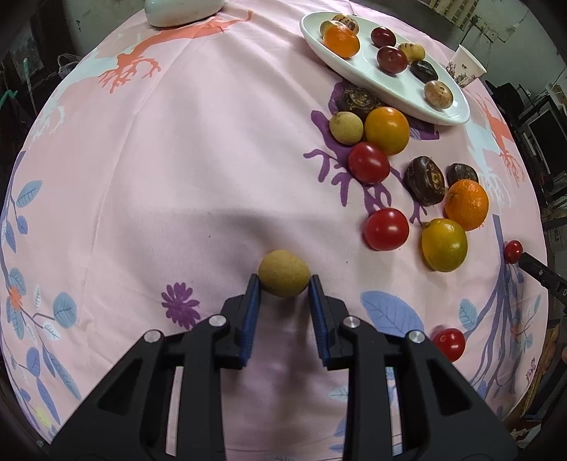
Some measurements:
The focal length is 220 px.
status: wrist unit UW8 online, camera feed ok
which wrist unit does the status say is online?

UW8

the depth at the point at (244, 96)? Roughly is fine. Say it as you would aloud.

Sixteen centimetres

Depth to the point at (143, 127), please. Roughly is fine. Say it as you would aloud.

Fourteen centimetres

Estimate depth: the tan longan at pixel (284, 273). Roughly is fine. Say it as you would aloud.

Eleven centimetres

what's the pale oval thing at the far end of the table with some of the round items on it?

a white plate

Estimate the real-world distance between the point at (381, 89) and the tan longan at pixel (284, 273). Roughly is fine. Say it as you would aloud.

Eighteen centimetres

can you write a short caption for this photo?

robot gripper sorting small fruit on a pink tablecloth

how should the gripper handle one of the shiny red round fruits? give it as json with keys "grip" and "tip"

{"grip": "light pinch from both sides", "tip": "squeeze gently so the skin doesn't split, and don't let it roll away"}

